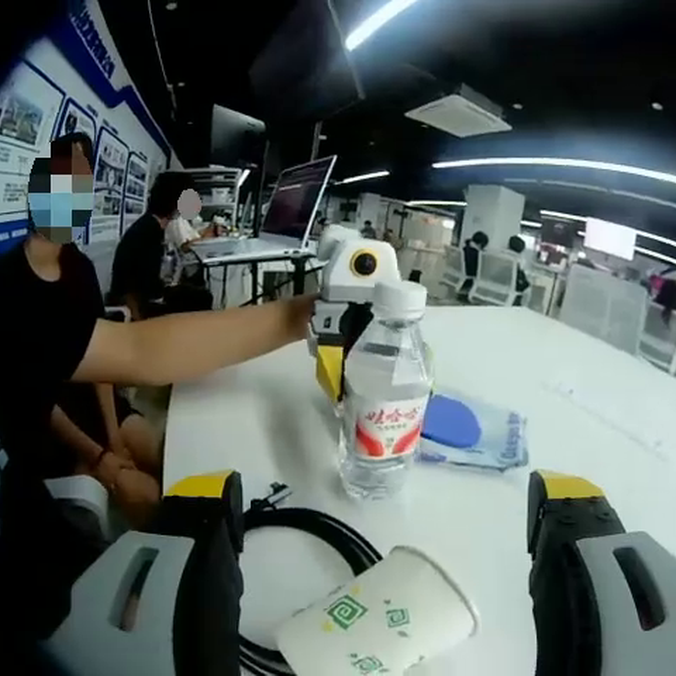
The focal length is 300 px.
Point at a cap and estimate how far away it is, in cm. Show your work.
Pixel: (397, 299)
Edge pixels: (373, 299), (426, 299)
Size in pixels = 426 − 373 = 53 px
True size ≈ 3.1 cm
Depth = focal length × true size ÷ size in pixels = 300 × 3.1 ÷ 53 = 17.5 cm
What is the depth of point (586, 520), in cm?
6.2
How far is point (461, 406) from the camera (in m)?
0.357
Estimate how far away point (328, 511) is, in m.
0.211
